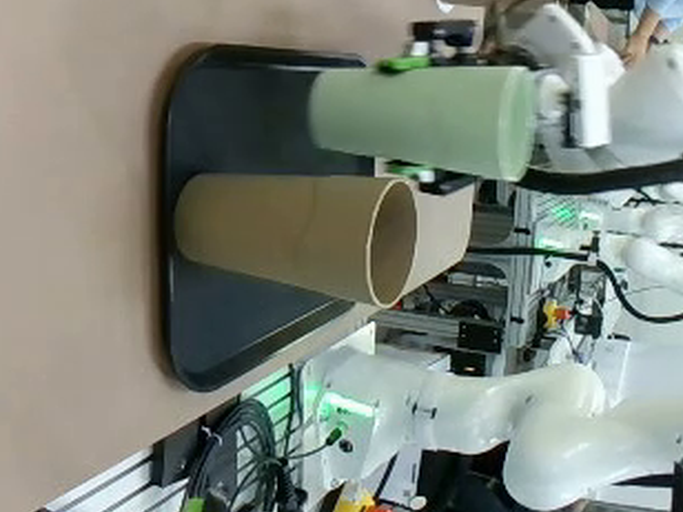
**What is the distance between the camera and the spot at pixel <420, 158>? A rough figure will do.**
60 centimeters.

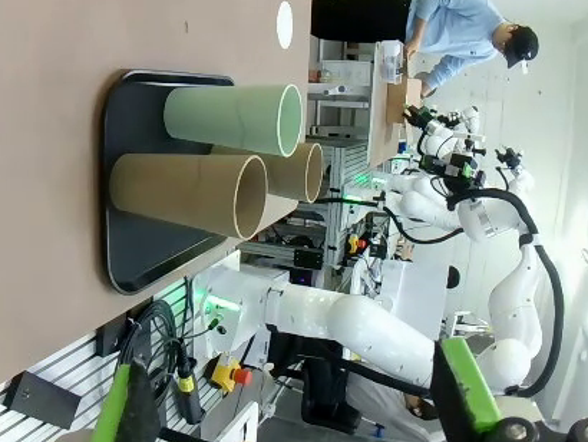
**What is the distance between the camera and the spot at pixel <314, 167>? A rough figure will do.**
74 centimeters.

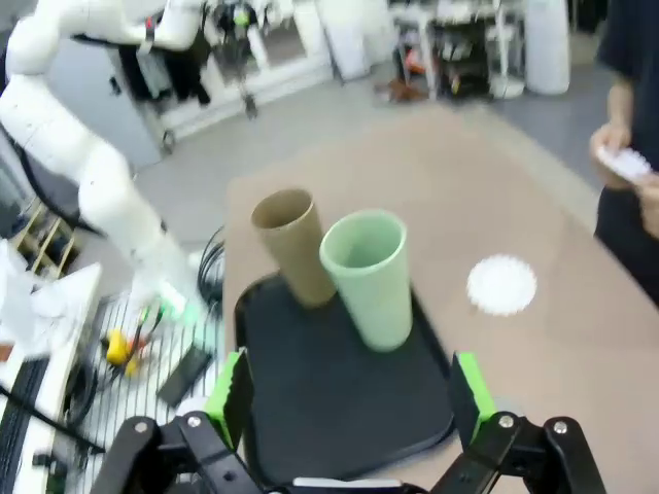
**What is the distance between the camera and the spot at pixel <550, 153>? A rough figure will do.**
202 centimeters.

